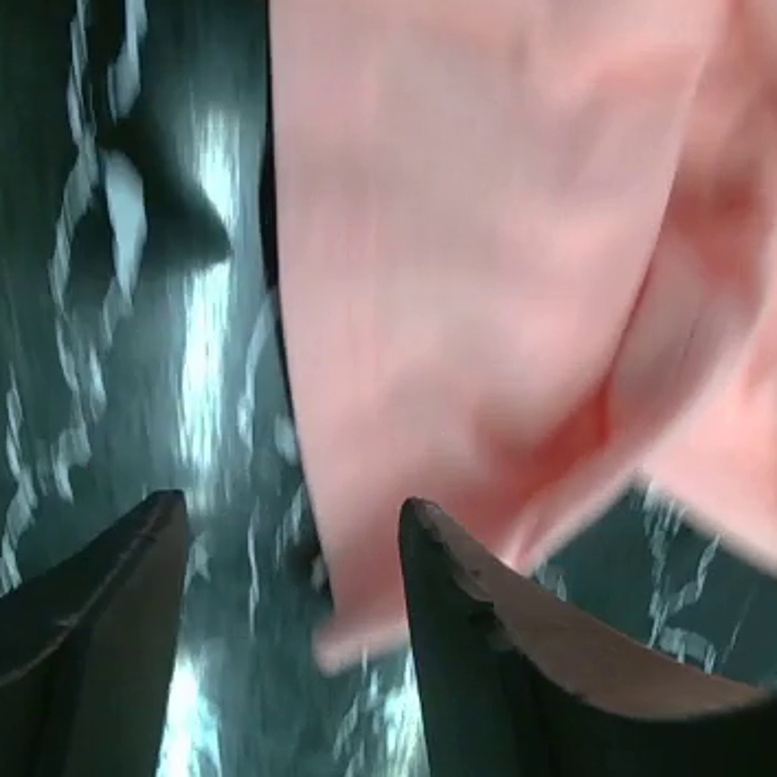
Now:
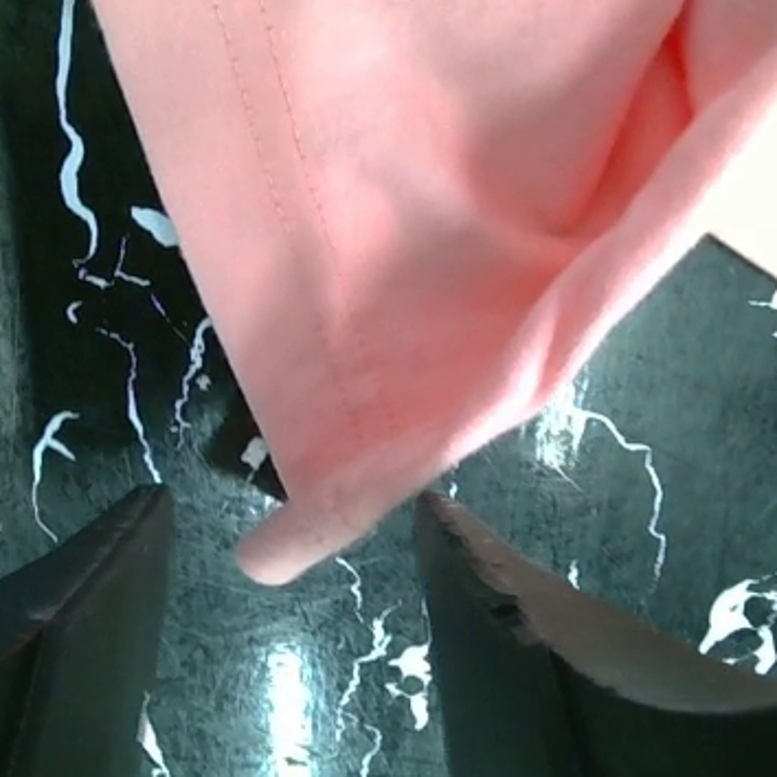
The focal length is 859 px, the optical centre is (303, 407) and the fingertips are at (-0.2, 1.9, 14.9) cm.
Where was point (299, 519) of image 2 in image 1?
[358, 631]
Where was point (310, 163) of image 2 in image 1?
[387, 415]
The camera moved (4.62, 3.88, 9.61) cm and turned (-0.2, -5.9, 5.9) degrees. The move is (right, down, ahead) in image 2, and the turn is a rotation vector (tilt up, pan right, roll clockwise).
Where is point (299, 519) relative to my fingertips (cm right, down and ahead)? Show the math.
Match in image 1: (358, 631)
Lens distortion: small
Corrected for the turn = (358, 631) rotated by (0.2, 5.9, -5.9) degrees = (471, 619)
Disparity in x = 471 - 299 = 172 px
Pixels from centre = 471 - 303 = 168 px
Depth = (focal length * move right - pixels from centre * move ahead) / disparity = (859 * 4.62 - 168 * 9.61) / 172 = (3968.58 - 1614.48) / 172 = 2354.1 / 172 = 13.7 cm
Right of the camera = (x - centre x) * depth / focal length = (299 - 303) * 13.7 / 859 = -0.1 cm
Down from the camera = (y - centre y) * depth / focal length = (519 - 407) * 13.7 / 859 = 1.8 cm
From the fingertips = (right, down, depth) - fingertips = (-0.1, 1.8, 13.7) - (-0.2, 1.9, 14.9) = (0.1, -0.1, -1.2) cm
Between the fingers? maybe
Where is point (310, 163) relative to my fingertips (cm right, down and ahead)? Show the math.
Match in image 1: (387, 415)
Lens distortion: small
Corrected for the turn = (387, 415) rotated by (0.2, 5.9, -5.9) degrees = (478, 399)
Disparity in y = 399 - 163 = 236 px
Pixels from centre = 399 - 407 = -8 px
Depth = (focal length * move down - pixels from centre * move ahead) / disparity = (859 * 3.88 - (-8) * 9.61) / 236 = (3332.92 - (-76.88)) / 236 = 3409.8 / 236 = 14.4 cm
Right of the camera = (x - centre x) * depth / focal length = (310 - 303) * 14.4 / 859 = 0.1 cm
Down from the camera = (y - centre y) * depth / focal length = (163 - 407) * 14.4 / 859 = -4.1 cm
From the fingertips = (right, down, depth) - fingertips = (0.1, -4.1, 14.4) - (-0.2, 1.9, 14.9) = (0.3, -6.0, -0.5) cm
Between the fingers? no
